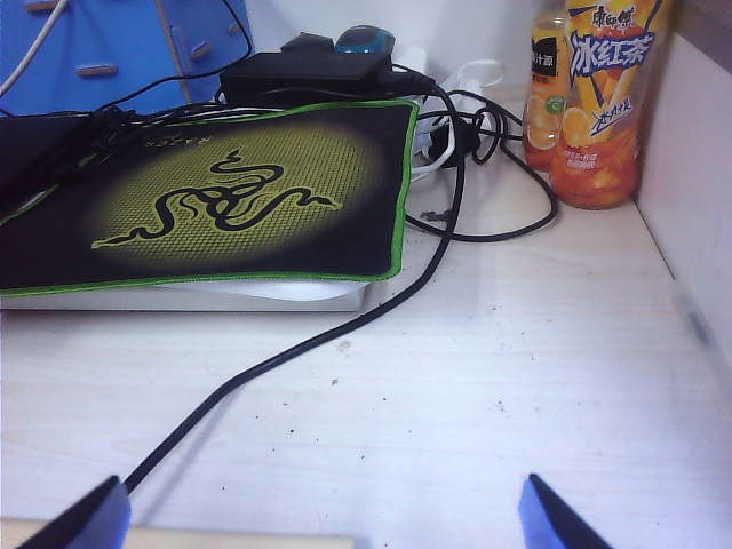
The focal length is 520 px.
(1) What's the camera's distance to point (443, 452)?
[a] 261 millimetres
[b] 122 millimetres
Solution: a
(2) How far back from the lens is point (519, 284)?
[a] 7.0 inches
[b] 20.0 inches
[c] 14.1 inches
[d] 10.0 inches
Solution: c
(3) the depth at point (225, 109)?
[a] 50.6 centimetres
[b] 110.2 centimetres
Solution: a
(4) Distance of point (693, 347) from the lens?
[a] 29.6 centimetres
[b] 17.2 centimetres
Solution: a
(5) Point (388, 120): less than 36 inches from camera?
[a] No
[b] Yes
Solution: b
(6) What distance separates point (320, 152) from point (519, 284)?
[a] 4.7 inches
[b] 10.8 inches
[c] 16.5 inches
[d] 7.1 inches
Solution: d
